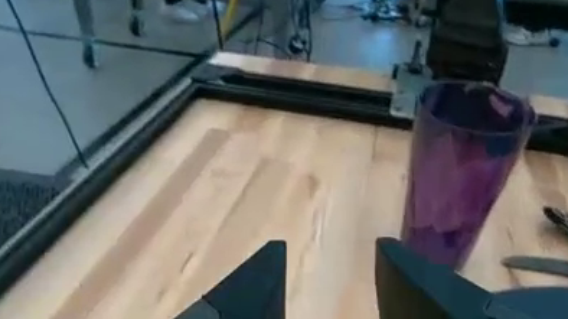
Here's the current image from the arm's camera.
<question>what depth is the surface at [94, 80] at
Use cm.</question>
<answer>I'd say 261.6 cm.</answer>
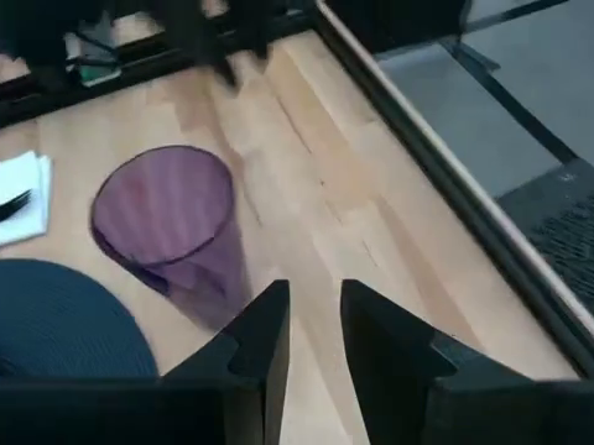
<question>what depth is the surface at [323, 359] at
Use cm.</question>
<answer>I'd say 33.7 cm.</answer>
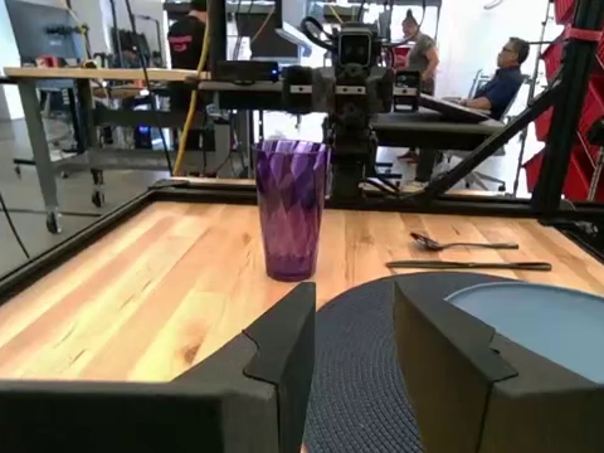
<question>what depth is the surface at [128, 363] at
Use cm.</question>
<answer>I'd say 35.6 cm.</answer>
